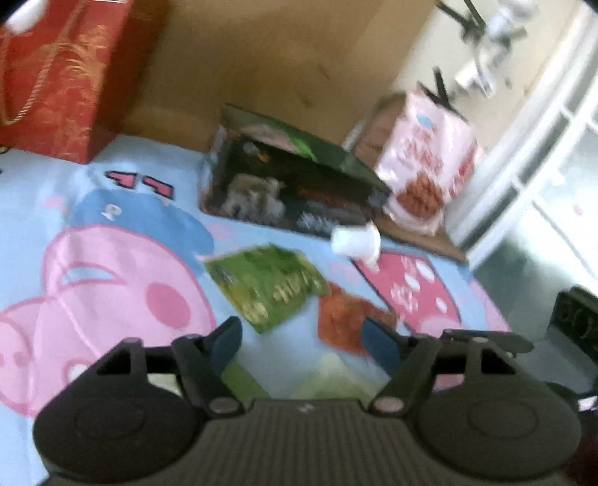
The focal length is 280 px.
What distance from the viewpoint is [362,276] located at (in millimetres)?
304

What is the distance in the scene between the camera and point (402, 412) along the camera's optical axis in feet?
0.188

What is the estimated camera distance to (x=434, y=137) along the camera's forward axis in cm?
41.1

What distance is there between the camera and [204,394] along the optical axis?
0.064 m

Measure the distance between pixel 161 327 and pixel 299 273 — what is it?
0.124 m

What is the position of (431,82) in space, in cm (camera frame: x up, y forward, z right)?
(32.7, 40.9, 23.5)

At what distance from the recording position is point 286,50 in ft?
0.990

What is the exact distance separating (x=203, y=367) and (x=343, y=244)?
0.790 feet

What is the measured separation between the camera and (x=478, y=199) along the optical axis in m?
0.650

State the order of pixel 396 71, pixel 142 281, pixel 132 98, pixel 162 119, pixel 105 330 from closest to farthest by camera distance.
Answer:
1. pixel 105 330
2. pixel 142 281
3. pixel 132 98
4. pixel 162 119
5. pixel 396 71

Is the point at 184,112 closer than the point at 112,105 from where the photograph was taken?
No

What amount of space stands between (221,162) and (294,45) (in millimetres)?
226

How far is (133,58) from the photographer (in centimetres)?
19.9

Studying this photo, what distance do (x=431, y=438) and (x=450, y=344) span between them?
0.051 meters

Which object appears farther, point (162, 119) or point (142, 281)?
point (162, 119)

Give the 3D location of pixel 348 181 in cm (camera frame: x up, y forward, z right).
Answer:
(7.8, 27.6, 4.4)

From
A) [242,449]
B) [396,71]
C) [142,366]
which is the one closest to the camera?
[242,449]

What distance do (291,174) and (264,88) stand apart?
7.52 inches

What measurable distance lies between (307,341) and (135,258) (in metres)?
0.139

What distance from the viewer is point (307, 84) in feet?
1.151

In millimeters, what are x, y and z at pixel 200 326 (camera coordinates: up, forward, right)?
(-44, 166, -67)

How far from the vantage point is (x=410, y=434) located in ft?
0.159

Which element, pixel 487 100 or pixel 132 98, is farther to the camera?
pixel 487 100
